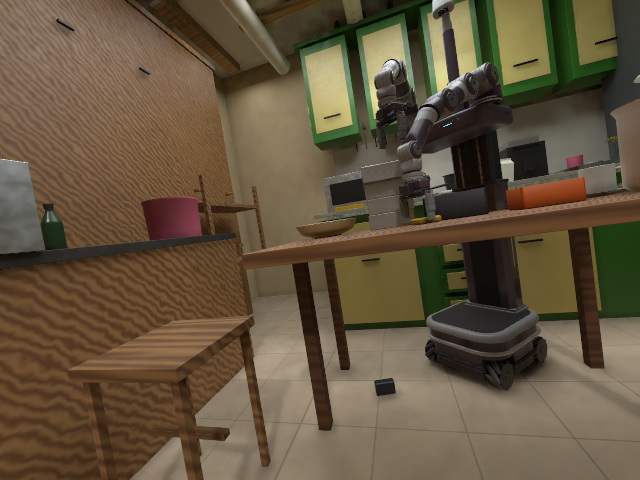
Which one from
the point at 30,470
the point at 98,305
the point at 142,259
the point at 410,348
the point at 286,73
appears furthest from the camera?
the point at 286,73

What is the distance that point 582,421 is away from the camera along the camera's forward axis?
0.943m

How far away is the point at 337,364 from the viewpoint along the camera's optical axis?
1.594 m

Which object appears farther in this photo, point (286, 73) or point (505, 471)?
point (286, 73)

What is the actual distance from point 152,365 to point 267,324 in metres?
1.920

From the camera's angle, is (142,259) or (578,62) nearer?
(142,259)

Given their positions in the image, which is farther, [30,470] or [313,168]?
[313,168]

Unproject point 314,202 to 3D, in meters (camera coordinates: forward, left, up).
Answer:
(3.435, 0.070, 0.476)

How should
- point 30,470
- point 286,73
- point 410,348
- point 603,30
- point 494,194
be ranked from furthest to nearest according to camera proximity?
1. point 286,73
2. point 603,30
3. point 410,348
4. point 494,194
5. point 30,470

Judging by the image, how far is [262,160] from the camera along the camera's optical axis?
3579mm

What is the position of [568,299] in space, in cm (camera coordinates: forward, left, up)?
(166.0, -152.3, -36.5)

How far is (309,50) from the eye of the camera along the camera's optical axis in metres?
2.859

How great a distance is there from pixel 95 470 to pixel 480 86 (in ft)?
6.419

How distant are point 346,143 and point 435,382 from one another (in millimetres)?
2547

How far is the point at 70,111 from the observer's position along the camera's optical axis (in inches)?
59.51

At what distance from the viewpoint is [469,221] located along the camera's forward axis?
2.147 ft

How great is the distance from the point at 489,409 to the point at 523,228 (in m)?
0.867

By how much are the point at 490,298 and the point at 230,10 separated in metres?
2.955

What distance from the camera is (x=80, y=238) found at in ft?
4.828

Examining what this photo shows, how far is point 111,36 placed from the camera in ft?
5.958

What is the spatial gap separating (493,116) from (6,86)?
7.217ft

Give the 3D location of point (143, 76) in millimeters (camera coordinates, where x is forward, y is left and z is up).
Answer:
(2021, 1318, 1220)

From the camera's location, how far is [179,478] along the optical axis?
0.969 metres
